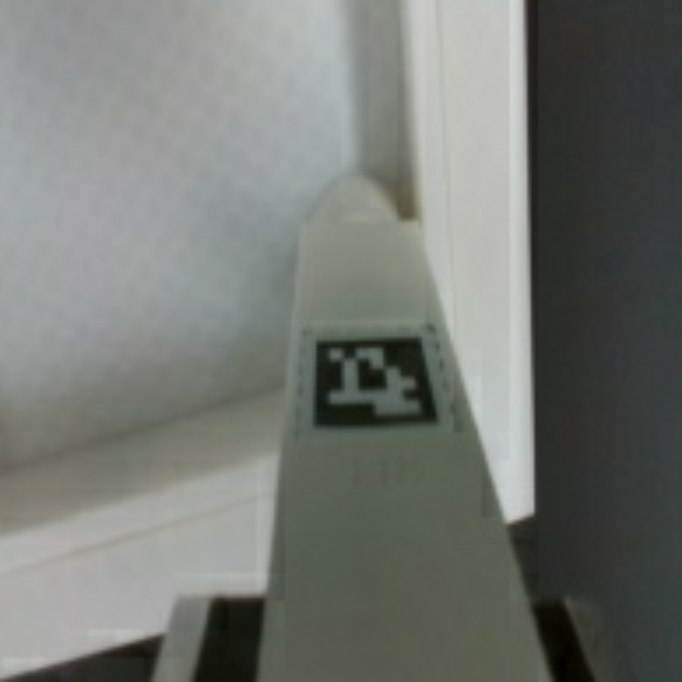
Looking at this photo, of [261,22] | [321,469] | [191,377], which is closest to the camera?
[321,469]

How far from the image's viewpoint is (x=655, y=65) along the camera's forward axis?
6.67 inches

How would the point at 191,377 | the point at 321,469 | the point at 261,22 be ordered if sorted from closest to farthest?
1. the point at 321,469
2. the point at 261,22
3. the point at 191,377

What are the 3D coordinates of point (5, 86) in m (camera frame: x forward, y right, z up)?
(0.163, -0.098, 0.042)

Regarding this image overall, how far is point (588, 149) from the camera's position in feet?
0.571

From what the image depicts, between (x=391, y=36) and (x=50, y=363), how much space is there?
123 millimetres

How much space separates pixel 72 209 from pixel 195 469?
0.194 ft

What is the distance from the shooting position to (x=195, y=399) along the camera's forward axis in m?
0.186

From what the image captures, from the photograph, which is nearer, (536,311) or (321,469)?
(321,469)

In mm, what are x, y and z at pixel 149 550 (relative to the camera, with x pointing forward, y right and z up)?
(168, -58, -35)

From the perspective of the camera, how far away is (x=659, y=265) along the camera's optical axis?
183mm

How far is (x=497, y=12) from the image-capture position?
13.7 centimetres

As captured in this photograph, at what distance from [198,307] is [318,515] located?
0.115 meters

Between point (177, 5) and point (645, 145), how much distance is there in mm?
145

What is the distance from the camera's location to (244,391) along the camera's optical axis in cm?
18.6

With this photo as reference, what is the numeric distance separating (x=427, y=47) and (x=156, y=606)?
12.2 centimetres

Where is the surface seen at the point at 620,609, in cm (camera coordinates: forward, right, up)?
(21.3, 10.7, -5.8)

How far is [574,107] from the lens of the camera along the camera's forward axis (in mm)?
171

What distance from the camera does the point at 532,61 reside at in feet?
0.551

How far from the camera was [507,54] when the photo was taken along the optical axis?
0.139 metres

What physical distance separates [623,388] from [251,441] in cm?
12.8

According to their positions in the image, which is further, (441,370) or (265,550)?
(265,550)

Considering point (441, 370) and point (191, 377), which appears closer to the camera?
point (441, 370)
